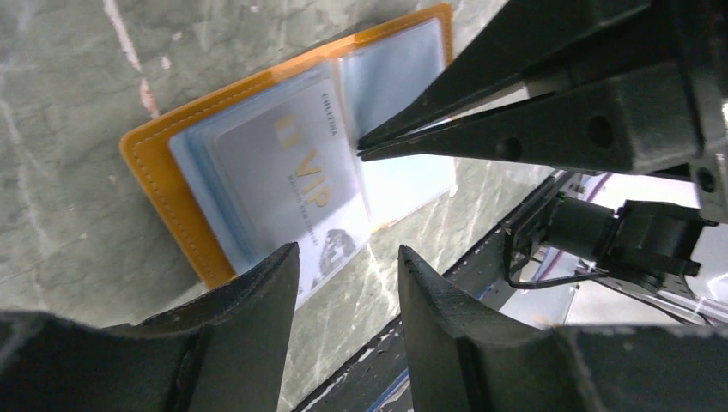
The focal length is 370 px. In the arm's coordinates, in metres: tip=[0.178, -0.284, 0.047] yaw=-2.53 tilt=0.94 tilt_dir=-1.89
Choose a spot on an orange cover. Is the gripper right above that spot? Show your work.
Orange cover: at (142, 145)
Where the gripper would land: (311, 234)
Gap right in the picture ~ -0.057 m
Gap up in the picture ~ 0.047 m
Picture right, in the arm's axes = (cos(yaw), sin(yaw)) = (cos(-2.53), sin(-2.53)) = (-0.819, -0.574)
Picture up, in the arm's axes = (-sin(yaw), cos(yaw)) = (0.574, -0.819)
Move = gap right * picture right + gap up * picture up = -0.057 * (-0.819, -0.574) + 0.047 * (0.574, -0.819) = (0.074, -0.006) m
Target = tip + move = (0.178, -0.284) + (0.074, -0.006) = (0.252, -0.290) m
Distance to move = sqrt(0.074**2 + (-0.006)**2) = 0.074 m
Lined up (within 0.02 m)? 0.074 >= 0.02, so no
